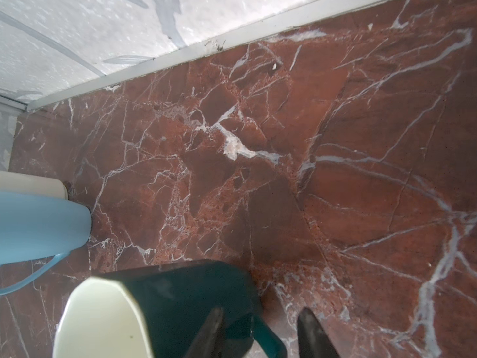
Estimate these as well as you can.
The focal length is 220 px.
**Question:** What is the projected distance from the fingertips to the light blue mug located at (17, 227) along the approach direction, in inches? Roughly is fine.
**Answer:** 6

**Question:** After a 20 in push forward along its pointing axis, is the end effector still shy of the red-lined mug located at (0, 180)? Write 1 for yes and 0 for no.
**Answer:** 0

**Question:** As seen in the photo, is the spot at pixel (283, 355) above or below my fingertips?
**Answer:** below

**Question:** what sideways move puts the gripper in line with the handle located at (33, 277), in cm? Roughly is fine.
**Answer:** left: 30

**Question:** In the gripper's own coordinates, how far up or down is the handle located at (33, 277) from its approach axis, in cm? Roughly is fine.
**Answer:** down: 14

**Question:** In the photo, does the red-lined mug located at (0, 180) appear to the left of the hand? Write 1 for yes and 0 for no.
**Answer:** 1

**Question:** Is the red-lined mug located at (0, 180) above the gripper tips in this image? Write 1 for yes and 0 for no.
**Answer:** 1

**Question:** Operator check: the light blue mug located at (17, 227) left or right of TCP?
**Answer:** left

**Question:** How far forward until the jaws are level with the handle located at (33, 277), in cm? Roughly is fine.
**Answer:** 15

